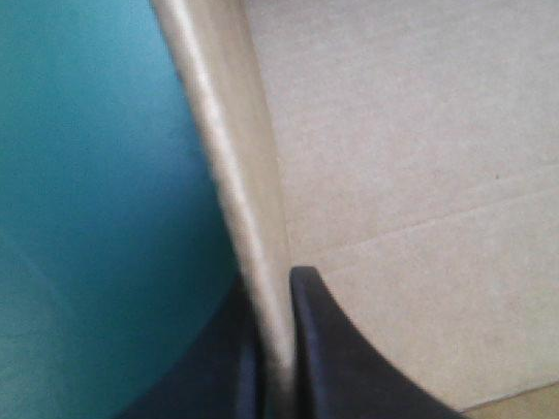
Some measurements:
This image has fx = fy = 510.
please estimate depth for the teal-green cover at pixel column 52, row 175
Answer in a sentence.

The teal-green cover at pixel column 52, row 175 appears at a camera distance of 8.0 in.

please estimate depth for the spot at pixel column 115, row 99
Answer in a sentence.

The spot at pixel column 115, row 99 appears at a camera distance of 8.0 in.

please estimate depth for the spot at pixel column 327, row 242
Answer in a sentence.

The spot at pixel column 327, row 242 appears at a camera distance of 7.4 in.

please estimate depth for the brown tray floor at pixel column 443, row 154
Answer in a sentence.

The brown tray floor at pixel column 443, row 154 appears at a camera distance of 7.4 in.

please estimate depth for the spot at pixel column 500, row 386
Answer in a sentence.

The spot at pixel column 500, row 386 appears at a camera distance of 7.6 in.

